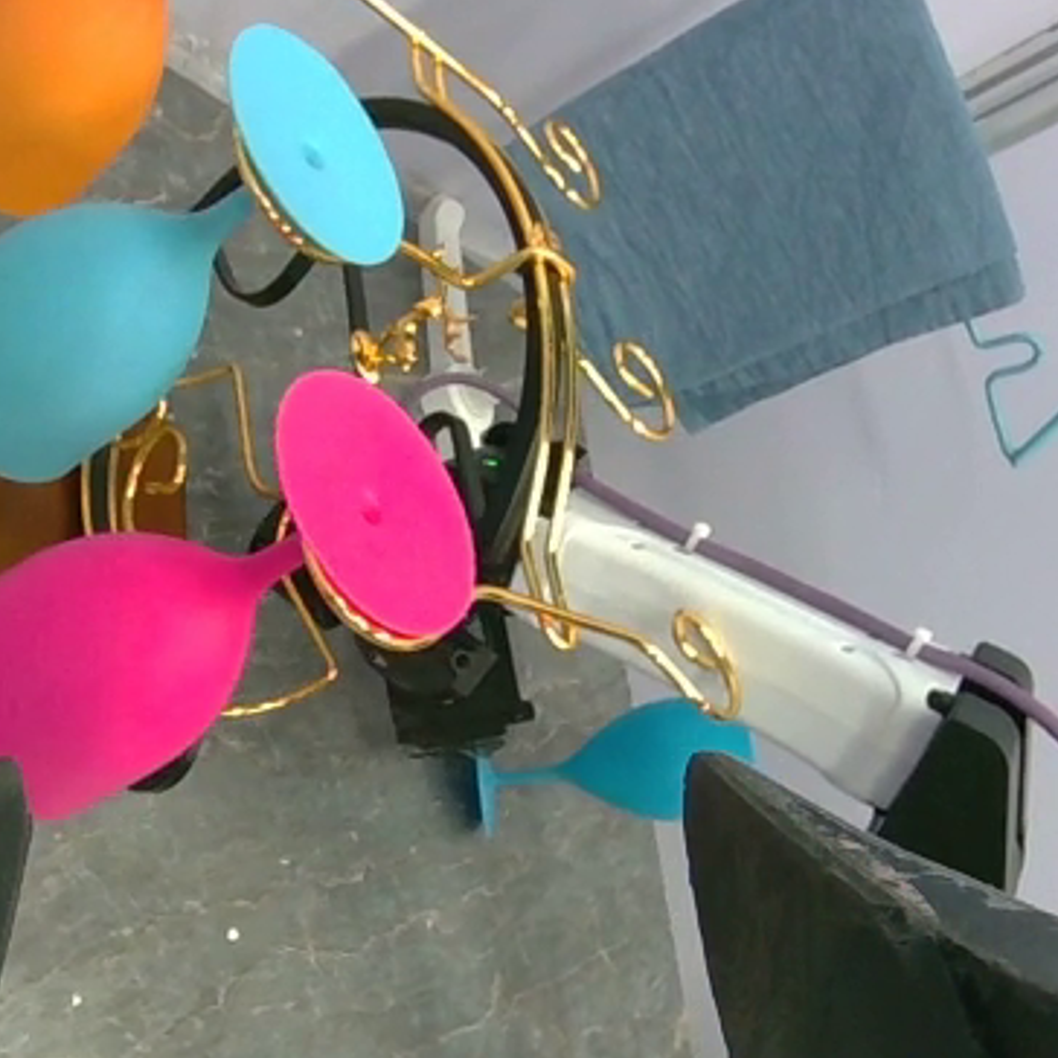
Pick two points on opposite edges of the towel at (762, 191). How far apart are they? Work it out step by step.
True size ≈ 19.8 cm
Edge pixels: (698, 29), (832, 367)
Size in pixels = √((832 - 698)² + (367 - 29)²) = 364 px
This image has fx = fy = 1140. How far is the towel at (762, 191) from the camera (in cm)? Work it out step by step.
Depth = focal length × true size / size in pixels = 1140 × 19.8 / 364 = 62.0 cm
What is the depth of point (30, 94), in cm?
42.0
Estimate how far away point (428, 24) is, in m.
0.733
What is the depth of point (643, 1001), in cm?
85.0
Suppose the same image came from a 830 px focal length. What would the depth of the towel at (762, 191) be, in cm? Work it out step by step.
Depth = focal length × true size / size in pixels = 830 × 19.8 / 364 = 45.1 cm
